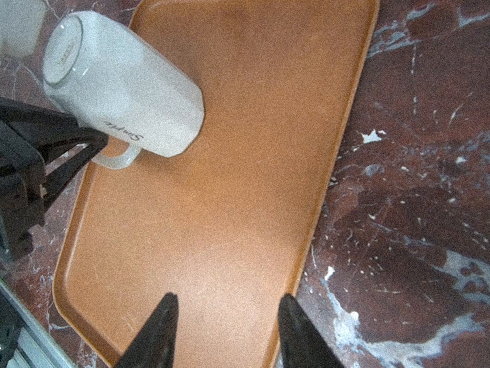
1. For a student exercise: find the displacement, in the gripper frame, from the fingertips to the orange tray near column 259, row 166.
3.3 cm right / 0.4 cm up / 11.9 cm forward.
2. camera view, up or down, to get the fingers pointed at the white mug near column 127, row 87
Up.
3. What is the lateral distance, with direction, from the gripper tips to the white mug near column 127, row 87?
6.8 cm left.
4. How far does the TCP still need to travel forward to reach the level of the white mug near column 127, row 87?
About 11.2 cm.
